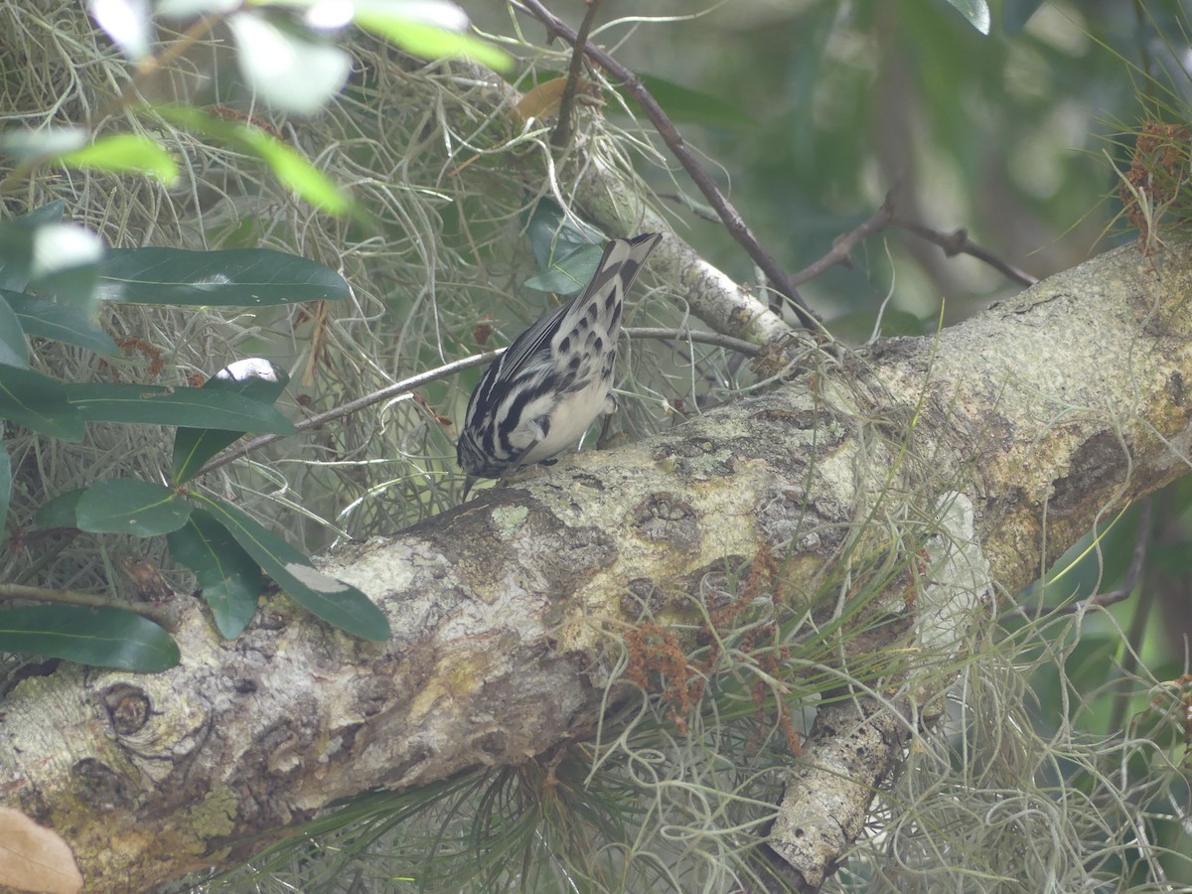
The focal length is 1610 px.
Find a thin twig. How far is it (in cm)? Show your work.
Location: (451, 370)
Edges: (203, 470), (756, 346)
Size in pixels = √((756 - 203)² + (470 - 346)²) = 567 px
Real size ≈ 21.0 cm
Depth = focal length · real size / size in pixels = 1610 · 21.0 / 567 = 59.6 cm
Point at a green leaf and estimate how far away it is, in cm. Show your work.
Location: (216, 276)
Edges: (99, 274), (347, 284)
Size in pixels = √((347 - 99)² + (284 - 274)²) = 248 px
Real size ≈ 8.1 cm
Depth = focal length · real size / size in pixels = 1610 · 8.1 / 248 = 52.6 cm
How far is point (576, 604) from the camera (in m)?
0.52
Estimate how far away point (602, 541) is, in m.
0.53
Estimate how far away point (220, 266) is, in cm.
52.8
